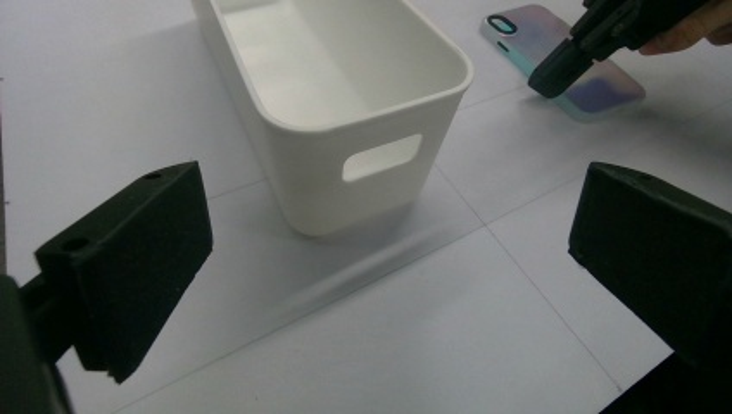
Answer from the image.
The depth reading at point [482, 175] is 25.7 cm.
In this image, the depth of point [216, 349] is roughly 18.2 cm.
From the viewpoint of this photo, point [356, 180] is 18.0 cm away.
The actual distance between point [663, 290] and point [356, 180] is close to 12.9 cm.
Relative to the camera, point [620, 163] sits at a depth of 27.4 cm.
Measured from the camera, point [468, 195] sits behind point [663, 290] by 17.5 cm.
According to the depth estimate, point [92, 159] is 23.9 cm from the camera.
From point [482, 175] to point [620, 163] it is 10.9 cm.
